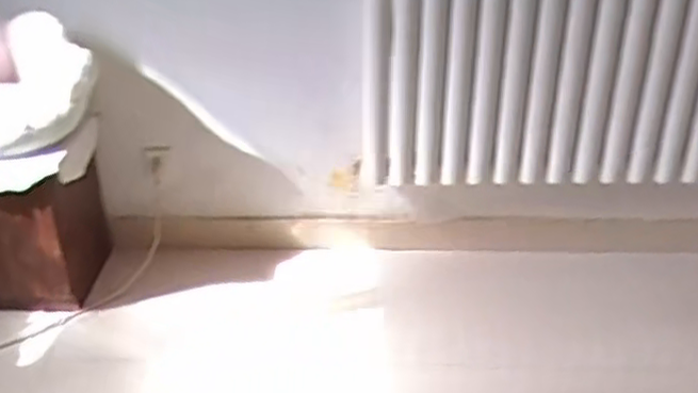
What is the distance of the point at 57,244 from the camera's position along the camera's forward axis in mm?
1674

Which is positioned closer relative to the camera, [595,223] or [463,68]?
[463,68]

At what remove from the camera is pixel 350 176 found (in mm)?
1771

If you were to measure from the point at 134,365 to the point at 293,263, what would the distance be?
457 mm

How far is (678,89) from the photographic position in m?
1.618

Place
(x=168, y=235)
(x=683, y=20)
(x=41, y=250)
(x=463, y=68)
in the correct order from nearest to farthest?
(x=463, y=68), (x=683, y=20), (x=41, y=250), (x=168, y=235)

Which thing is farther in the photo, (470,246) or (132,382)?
(470,246)

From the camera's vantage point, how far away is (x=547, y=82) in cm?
151.8

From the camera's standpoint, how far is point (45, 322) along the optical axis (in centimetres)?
174.2

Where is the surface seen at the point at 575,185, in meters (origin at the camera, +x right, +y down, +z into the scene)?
(0.509, -0.022, 1.781)

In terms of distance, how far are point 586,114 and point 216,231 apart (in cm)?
93.1

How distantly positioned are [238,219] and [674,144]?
1019 millimetres

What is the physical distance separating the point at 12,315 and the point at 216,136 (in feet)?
2.156

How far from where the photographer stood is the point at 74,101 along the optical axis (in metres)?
1.652

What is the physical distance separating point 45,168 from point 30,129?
105mm

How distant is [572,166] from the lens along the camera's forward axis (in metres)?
1.738

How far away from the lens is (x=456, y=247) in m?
1.958

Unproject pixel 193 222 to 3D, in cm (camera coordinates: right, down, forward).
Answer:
(-39.7, 6.5, 191.6)

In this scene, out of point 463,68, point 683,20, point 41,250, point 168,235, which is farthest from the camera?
point 168,235

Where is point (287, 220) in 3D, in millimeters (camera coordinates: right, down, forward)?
(-157, 62, 1926)

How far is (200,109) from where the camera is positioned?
177.4 cm

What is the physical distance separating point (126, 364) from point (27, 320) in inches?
12.30

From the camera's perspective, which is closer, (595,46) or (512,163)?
(595,46)
